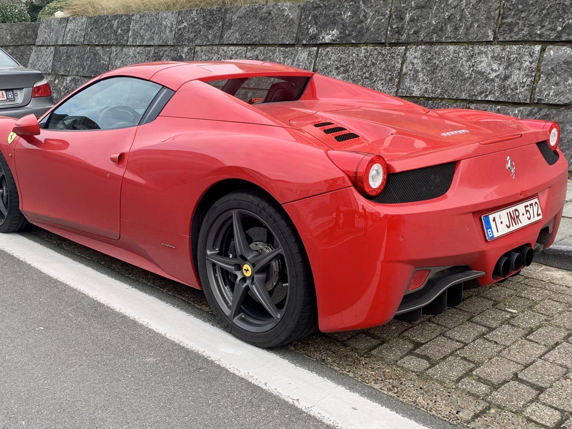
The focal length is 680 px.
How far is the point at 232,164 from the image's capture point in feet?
10.7

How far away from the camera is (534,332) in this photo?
350 cm

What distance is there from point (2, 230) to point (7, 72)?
328 centimetres

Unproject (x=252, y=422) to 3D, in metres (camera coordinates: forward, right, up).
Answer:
(2.73, -0.13, -0.84)

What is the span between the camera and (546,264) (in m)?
4.56

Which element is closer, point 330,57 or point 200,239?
point 200,239

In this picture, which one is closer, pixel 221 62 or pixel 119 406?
pixel 119 406

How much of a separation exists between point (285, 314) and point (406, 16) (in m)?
5.25

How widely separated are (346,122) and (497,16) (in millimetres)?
4041

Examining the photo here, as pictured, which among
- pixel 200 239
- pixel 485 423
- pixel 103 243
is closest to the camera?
pixel 485 423

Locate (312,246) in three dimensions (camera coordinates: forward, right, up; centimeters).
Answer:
(298, 11, -14)

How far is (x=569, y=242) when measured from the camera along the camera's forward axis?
4.61 meters

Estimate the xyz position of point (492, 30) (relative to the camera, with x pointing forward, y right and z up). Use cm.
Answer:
(686, 206, 184)

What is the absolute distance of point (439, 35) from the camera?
7.25 metres

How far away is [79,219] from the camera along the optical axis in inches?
172

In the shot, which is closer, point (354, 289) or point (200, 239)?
point (354, 289)

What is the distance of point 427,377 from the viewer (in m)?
3.08

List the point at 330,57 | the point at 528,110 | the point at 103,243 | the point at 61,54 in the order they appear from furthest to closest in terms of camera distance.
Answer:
1. the point at 61,54
2. the point at 330,57
3. the point at 528,110
4. the point at 103,243

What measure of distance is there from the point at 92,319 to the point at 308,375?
4.41ft

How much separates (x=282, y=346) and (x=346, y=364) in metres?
0.34

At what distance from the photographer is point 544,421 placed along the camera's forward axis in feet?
8.91

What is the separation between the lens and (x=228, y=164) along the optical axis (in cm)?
329

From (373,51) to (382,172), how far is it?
17.1 feet
